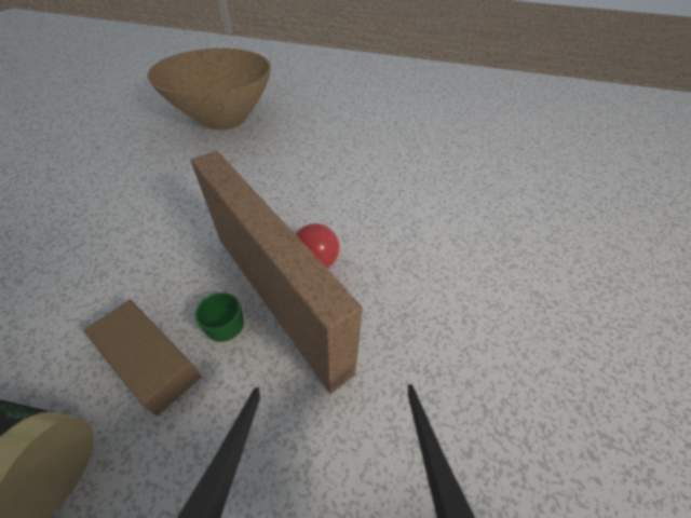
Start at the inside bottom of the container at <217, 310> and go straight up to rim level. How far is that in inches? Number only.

0.6

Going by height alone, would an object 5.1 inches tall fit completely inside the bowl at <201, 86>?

No.

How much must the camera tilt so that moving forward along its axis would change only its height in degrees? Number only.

41

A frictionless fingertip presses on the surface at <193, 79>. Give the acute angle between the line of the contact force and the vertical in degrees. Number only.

55

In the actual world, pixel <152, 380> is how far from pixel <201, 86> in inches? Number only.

15.8

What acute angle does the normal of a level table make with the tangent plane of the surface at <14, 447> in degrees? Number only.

77

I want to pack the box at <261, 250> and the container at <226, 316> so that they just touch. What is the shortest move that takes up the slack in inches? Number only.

0.7

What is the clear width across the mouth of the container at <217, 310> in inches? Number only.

1.1

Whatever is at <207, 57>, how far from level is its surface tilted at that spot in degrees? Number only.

67

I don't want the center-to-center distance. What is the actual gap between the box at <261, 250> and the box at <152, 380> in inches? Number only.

2.4

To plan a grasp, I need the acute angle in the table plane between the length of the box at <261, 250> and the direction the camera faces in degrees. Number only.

39

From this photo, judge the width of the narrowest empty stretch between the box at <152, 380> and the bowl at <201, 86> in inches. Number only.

9.2

